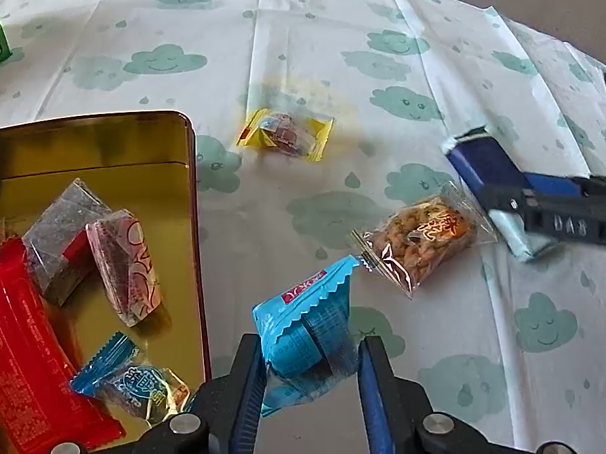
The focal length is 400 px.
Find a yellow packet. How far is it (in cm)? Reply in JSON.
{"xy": [287, 135], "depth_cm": 25.7}
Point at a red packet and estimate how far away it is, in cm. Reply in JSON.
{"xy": [20, 358], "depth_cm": 15.0}
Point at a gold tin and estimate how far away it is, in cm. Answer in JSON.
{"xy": [66, 154], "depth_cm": 21.3}
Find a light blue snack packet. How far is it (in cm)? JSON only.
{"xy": [309, 318], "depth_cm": 10.7}
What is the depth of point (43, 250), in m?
0.175
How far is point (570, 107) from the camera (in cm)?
41.4
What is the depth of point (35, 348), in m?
0.154
